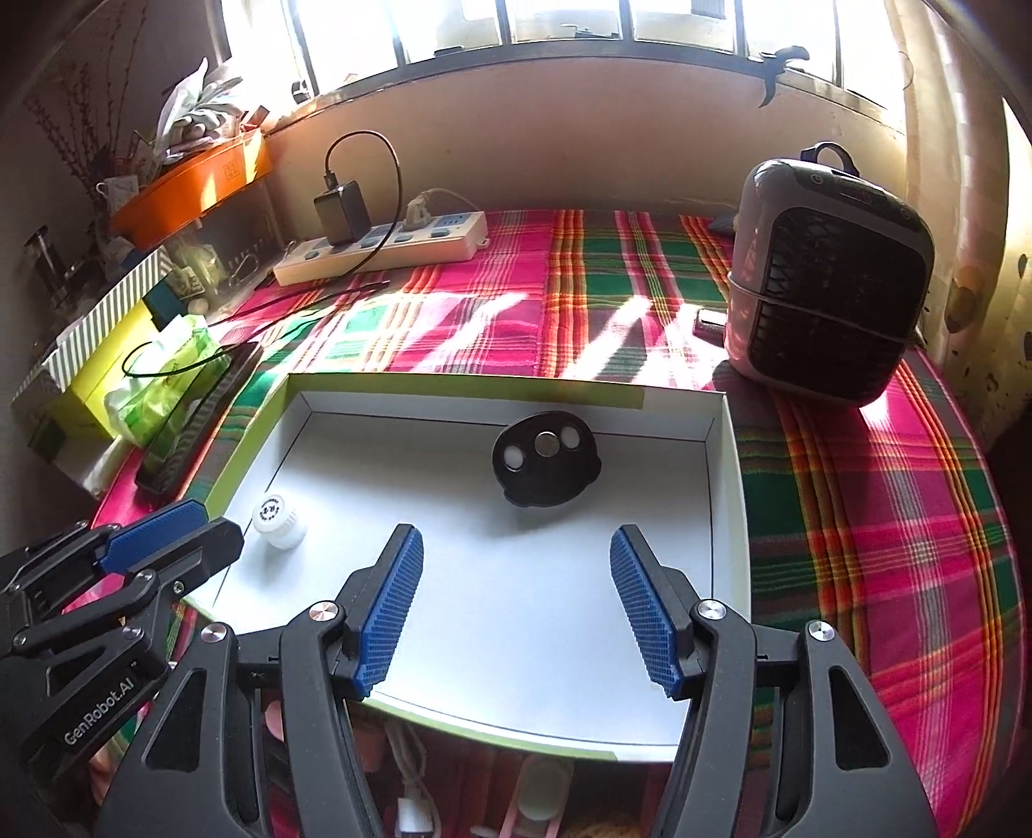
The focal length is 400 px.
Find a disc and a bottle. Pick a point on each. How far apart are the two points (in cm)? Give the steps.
Disc: pixel (547, 458), depth ~ 16.9 cm
Bottle: pixel (278, 519), depth ~ 16.4 cm
Gap across the image ~ 13.1 cm
Depth gap = 16.9 - 16.4 = 0.5 cm
Total distance = sqrt(gap across the image**2 + depth gap**2) = sqrt(13.1**2 + 0.5**2) = 13.1 cm
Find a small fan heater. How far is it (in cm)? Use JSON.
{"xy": [833, 271], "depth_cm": 13.0}
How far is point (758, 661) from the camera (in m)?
0.061
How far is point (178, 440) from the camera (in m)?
0.258
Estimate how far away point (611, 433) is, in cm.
19.1
